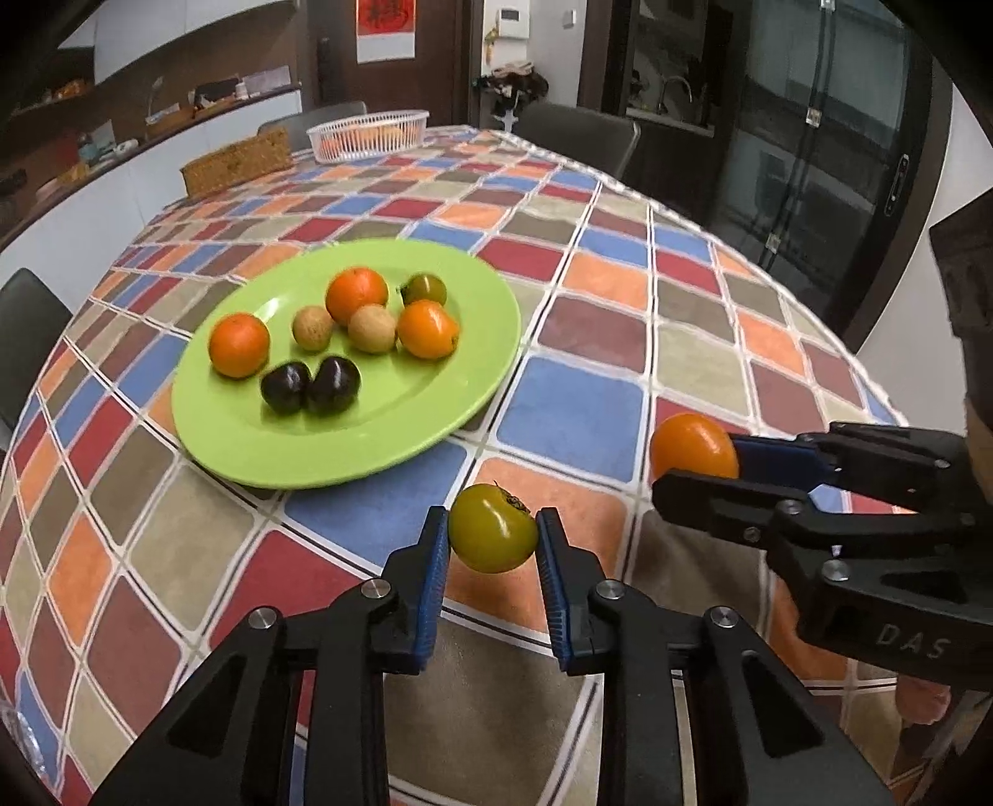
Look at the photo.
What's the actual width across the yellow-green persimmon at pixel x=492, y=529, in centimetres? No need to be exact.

3 centimetres

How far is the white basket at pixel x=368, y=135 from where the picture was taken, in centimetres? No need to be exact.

56 centimetres

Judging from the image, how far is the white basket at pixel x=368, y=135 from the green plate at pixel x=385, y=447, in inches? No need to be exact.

29 inches

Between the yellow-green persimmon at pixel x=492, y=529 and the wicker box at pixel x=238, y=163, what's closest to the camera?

the yellow-green persimmon

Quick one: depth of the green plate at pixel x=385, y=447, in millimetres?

154 millimetres

